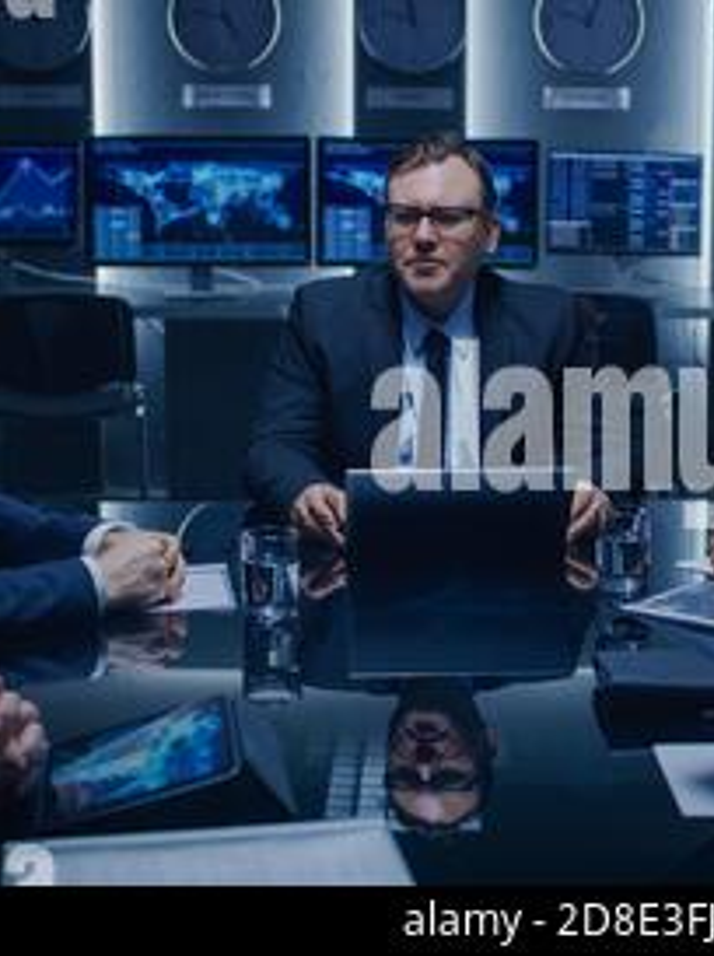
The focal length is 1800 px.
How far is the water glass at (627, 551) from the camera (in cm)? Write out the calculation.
Edges: (624, 505), (623, 598)
Actual span: about 12.5 cm
Apparent span = sqrt((624 - 623)^2 + (598 - 505)^2) = 93 px
Distance = focal length * actual span / apparent span = 1800 * 12.5 / 93 = 241.9 cm
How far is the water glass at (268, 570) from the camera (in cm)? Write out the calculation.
Edges: (273, 525), (273, 614)
Actual span: about 11.4 cm
Apparent span = 614 - 525 = 89 px
Distance = focal length * actual span / apparent span = 1800 * 11.4 / 89 = 230.6 cm
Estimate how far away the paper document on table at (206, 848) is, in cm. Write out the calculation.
Edges: (3, 858), (402, 850)
Actual span: about 33.0 cm
Apparent span = sqrt((402 - 3)^2 + (858 - 850)^2) = 399 px
Distance = focal length * actual span / apparent span = 1800 * 33.0 / 399 = 148.9 cm
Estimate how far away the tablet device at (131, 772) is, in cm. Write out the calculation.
Edges: (45, 797), (238, 736)
Actual span: about 17.7 cm
Apparent span = sqrt((238 - 45)^2 + (797 - 736)^2) = 202 px
Distance = focal length * actual span / apparent span = 1800 * 17.7 / 202 = 157.7 cm
